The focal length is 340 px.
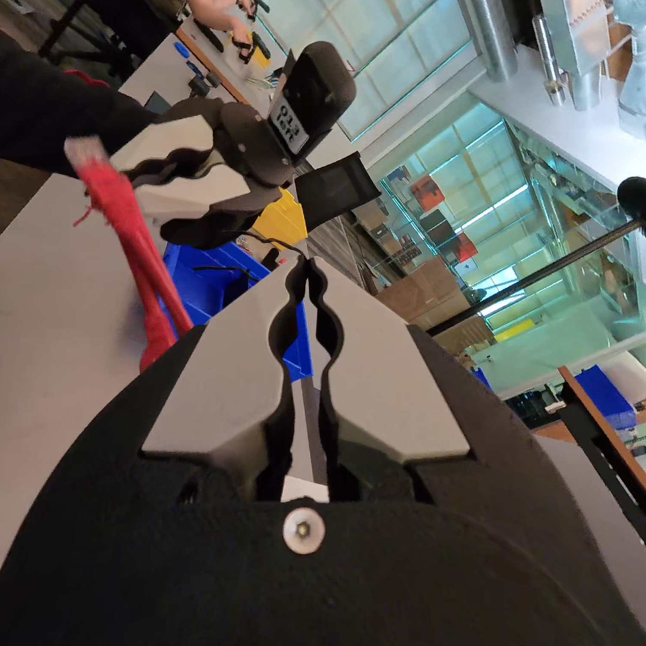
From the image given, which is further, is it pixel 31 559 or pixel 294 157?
pixel 294 157

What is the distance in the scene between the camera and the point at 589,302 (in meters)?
4.647

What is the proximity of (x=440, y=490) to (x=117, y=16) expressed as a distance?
2.487m

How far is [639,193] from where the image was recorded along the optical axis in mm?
1602

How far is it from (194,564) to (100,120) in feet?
1.319

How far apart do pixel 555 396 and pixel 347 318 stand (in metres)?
6.235

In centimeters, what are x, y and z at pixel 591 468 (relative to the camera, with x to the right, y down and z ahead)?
(47.5, 25.2, 66.2)

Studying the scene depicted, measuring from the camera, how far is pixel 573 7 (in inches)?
101.00

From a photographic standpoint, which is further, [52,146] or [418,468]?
[52,146]

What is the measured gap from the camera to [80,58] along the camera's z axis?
5.981ft

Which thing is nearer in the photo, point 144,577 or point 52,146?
point 144,577

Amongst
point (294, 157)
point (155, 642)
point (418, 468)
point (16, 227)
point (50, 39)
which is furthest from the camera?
point (50, 39)

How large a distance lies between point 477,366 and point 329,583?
4.989 metres

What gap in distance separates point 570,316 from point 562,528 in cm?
559.5

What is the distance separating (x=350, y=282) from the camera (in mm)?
114

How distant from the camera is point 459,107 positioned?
4.705 meters

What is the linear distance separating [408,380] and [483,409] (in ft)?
0.052

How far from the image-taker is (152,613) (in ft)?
0.146

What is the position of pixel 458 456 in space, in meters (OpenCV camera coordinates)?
(0.025, 0.024, 0.067)

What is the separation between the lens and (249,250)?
3.044ft

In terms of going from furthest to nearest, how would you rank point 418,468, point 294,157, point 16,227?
point 16,227, point 294,157, point 418,468

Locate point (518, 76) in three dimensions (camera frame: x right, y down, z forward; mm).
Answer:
(2399, -3047, 4069)

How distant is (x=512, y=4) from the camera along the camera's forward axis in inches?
150.97
